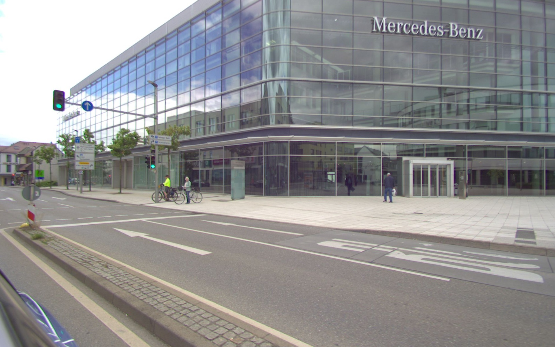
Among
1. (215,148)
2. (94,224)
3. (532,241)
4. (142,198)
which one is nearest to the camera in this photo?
(532,241)

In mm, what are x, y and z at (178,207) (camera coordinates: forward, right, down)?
(16651, -5459, 1959)

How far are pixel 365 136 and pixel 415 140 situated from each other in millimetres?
3643

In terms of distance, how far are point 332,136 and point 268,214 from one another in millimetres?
10869

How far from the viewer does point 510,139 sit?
23.5 m

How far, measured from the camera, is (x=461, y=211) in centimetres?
1473

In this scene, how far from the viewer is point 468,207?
16370mm

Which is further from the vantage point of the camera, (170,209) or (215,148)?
(215,148)

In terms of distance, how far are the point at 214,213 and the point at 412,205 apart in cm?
1145

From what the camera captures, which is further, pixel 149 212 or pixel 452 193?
pixel 452 193

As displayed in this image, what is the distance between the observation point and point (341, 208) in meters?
15.7

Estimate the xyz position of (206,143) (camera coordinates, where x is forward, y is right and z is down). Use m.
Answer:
(26.62, -6.12, -2.59)

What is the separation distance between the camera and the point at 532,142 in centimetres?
2244

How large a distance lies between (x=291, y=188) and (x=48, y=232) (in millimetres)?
15677

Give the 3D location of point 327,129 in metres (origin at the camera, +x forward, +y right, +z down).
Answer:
(21.61, 4.05, -3.17)

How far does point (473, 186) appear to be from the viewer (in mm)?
46449

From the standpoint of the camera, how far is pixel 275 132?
21.3m

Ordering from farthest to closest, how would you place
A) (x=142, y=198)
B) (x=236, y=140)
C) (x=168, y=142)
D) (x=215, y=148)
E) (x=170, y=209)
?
(x=215, y=148)
(x=142, y=198)
(x=236, y=140)
(x=168, y=142)
(x=170, y=209)

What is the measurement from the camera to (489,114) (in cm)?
4524

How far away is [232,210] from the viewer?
14849 mm

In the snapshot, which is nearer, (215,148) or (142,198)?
(142,198)

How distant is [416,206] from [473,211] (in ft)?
9.28

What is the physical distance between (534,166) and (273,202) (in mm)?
46798
